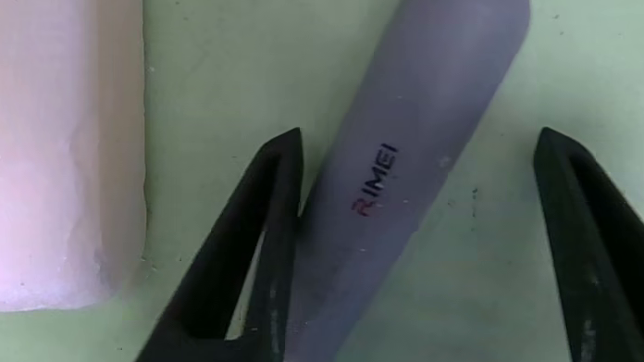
(1) Looking at this photo, what's the depth of the point at (478, 81)?
(a) 8.3 inches
(b) 4.1 inches
Solution: (b)
(2) How much is the distance from the point at (31, 1) to the point at (398, 190)?
(a) 0.6 inches
(b) 2.7 inches
(c) 1.3 inches
(d) 0.3 inches
Solution: (b)
(3) The point at (398, 190) or the point at (19, 339), farther from camera?
(a) the point at (398, 190)
(b) the point at (19, 339)
Solution: (b)
